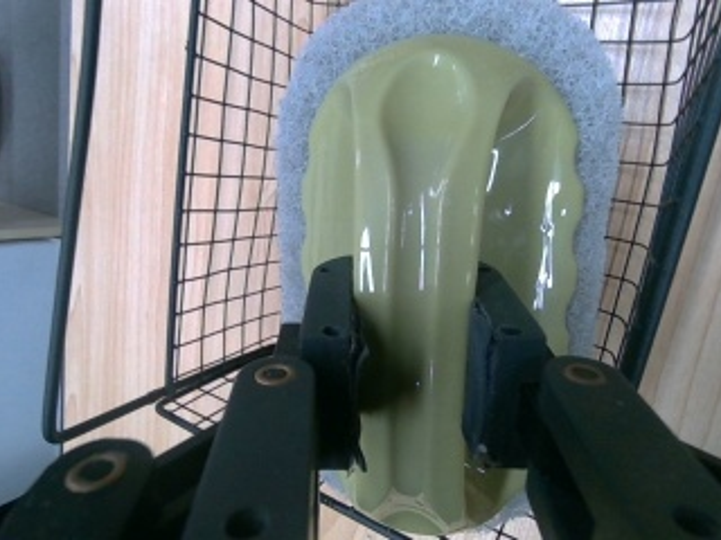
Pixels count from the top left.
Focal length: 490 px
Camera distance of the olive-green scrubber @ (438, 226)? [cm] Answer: 8.4
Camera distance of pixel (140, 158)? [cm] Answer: 29.0
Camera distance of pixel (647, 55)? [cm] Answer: 16.5
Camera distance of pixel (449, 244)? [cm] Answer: 8.4
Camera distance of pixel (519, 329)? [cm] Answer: 7.9
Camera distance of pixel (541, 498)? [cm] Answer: 7.3
